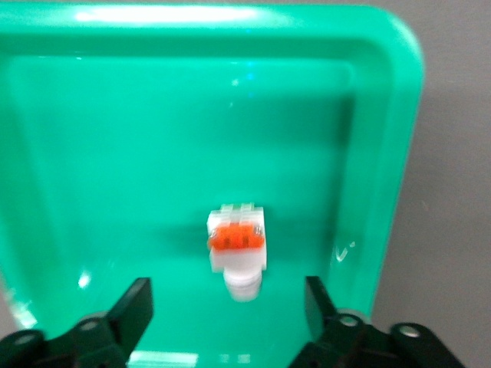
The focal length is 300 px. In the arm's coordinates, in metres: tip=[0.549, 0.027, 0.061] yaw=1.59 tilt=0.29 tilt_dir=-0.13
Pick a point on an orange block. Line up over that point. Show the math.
Orange block: at (238, 245)
Spot straight below the gripper: (234, 258)
Gap right in the image ≈ 0.002 m
Gap up in the image ≈ 0.011 m
Image right, in the arm's axes = (cos(yaw), sin(yaw)) = (cos(1.59), sin(1.59)) = (-0.019, 1.000)
Image up, in the arm's axes = (-sin(yaw), cos(yaw)) = (-1.000, -0.019)
Move = gap right × image right + gap up × image up = 0.002 × (-0.019, 1.000) + 0.011 × (-1.000, -0.019) = (-0.011, 0.002) m
New position = tip + move = (0.549, 0.027) + (-0.011, 0.002) = (0.538, 0.029) m
Length of the move = √((-0.011)² + 0.002²) = 0.011 m
Lined up already (within 0.02 m)? 0.011 < 0.02, so yes
